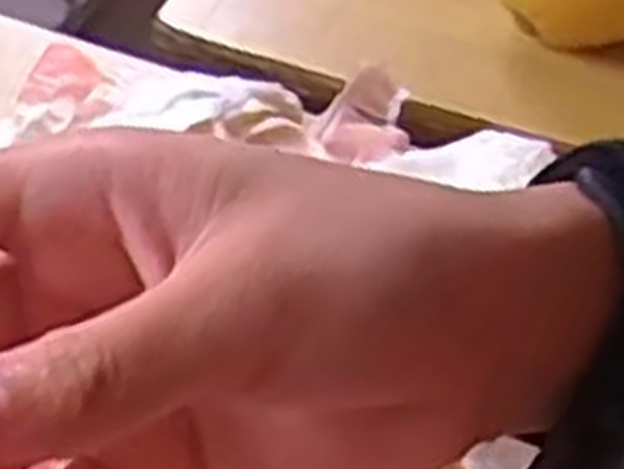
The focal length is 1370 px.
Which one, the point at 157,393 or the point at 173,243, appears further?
the point at 173,243

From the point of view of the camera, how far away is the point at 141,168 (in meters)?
0.230

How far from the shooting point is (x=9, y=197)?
229 millimetres

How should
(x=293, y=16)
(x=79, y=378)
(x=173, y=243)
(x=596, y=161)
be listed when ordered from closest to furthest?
1. (x=79, y=378)
2. (x=173, y=243)
3. (x=596, y=161)
4. (x=293, y=16)

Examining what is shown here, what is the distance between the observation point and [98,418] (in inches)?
8.07

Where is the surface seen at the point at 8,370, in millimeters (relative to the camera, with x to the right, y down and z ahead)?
(-45, 20, 205)

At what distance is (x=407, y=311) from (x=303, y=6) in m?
0.308

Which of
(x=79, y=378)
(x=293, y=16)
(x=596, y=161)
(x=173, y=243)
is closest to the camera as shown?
(x=79, y=378)

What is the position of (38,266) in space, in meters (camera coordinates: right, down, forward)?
(-0.047, 0.005, 0.234)

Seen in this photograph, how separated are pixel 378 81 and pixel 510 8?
7.1cm

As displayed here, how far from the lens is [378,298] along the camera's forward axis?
215mm

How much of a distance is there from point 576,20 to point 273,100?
115mm

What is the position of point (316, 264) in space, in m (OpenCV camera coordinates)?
(0.001, 0.005, 0.212)

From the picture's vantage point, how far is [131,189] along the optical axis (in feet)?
0.754

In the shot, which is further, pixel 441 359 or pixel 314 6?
pixel 314 6

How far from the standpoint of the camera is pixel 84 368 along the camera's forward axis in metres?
0.205

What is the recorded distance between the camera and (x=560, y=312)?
9.62 inches

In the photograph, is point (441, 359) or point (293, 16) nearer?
point (441, 359)

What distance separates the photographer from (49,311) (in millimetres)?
238

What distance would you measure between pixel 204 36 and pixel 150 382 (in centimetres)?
30.2

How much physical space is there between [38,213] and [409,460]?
0.261ft

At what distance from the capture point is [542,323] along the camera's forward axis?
241mm

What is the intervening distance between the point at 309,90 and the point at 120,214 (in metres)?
0.263
